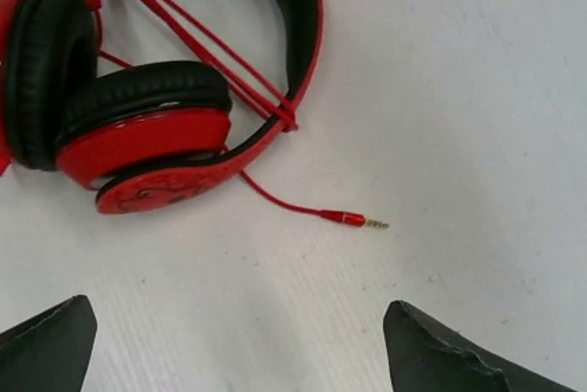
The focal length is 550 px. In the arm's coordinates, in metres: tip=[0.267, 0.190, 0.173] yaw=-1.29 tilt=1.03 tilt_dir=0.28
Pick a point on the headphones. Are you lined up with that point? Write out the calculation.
Headphones: at (139, 132)
Spot straight below the gripper: (245, 321)
Error right in the image: about -0.047 m
Error up in the image: about 0.079 m
Image right, in the arm's axes = (cos(yaw), sin(yaw)) = (cos(-1.29), sin(-1.29)) = (0.277, -0.961)
Image up, in the arm's axes = (-sin(yaw), cos(yaw)) = (0.961, 0.277)
Move = error right * image right + error up * image up = -0.047 * (0.277, -0.961) + 0.079 * (0.961, 0.277) = (0.063, 0.067) m
Goal = tip + move = (0.267, 0.190) + (0.063, 0.067) = (0.330, 0.257) m
Length of the move = sqrt(0.063^2 + 0.067^2) = 0.092 m
Lined up (within 0.02 m)? 0.092 >= 0.02, so no
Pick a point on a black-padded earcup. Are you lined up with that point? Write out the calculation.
Black-padded earcup: at (49, 53)
Spot straight below the gripper: (245, 321)
Error right in the image: about -0.085 m
Error up in the image: about 0.112 m
Image right, in the arm's axes = (cos(yaw), sin(yaw)) = (cos(-1.29), sin(-1.29)) = (0.277, -0.961)
Image up, in the arm's axes = (-sin(yaw), cos(yaw)) = (0.961, 0.277)
Move = error right * image right + error up * image up = -0.085 * (0.277, -0.961) + 0.112 * (0.961, 0.277) = (0.084, 0.113) m
Goal = tip + move = (0.267, 0.190) + (0.084, 0.113) = (0.351, 0.303) m
Length of the move = sqrt(0.084^2 + 0.113^2) = 0.141 m
Lined up (within 0.02 m)? 0.141 >= 0.02, so no
